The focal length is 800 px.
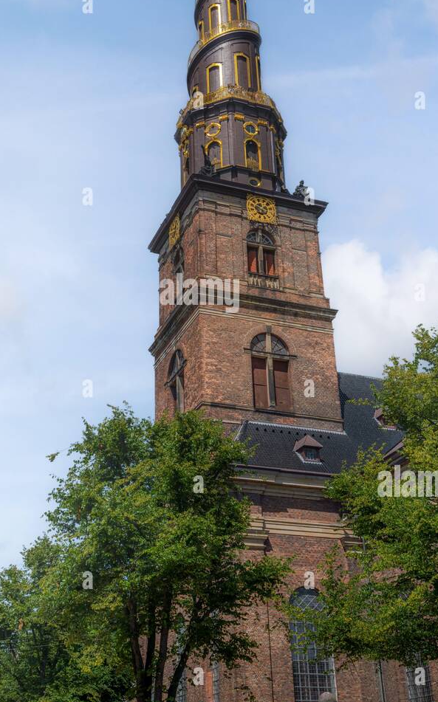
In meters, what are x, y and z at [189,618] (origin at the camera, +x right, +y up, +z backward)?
(-0.78, -7.06, -21.34)

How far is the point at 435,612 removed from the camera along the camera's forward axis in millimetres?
17268

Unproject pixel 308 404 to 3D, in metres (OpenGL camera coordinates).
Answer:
(3.71, -2.20, -33.52)

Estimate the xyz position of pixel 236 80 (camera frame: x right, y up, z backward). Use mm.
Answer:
(903, 13756, -40461)

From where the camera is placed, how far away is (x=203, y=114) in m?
39.6

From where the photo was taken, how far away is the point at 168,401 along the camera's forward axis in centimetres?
3679

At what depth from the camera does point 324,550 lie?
28.8m

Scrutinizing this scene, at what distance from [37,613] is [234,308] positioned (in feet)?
49.0

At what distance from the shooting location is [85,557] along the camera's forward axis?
2032 cm

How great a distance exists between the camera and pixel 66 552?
20.9 metres

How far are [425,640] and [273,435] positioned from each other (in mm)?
14285

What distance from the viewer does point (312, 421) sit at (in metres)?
33.3

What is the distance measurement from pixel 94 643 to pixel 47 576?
214 cm

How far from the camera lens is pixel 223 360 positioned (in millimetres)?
32476

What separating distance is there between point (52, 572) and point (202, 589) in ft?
12.8

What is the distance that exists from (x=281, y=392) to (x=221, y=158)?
12.3 meters

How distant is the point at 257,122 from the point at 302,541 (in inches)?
826

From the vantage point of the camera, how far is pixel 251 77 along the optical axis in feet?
134

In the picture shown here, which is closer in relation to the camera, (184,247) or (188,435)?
(188,435)

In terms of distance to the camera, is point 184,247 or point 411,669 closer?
point 411,669

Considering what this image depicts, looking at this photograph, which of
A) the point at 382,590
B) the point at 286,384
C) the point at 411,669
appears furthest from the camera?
the point at 286,384

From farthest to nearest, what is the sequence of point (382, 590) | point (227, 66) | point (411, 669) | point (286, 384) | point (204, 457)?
point (227, 66), point (286, 384), point (411, 669), point (204, 457), point (382, 590)
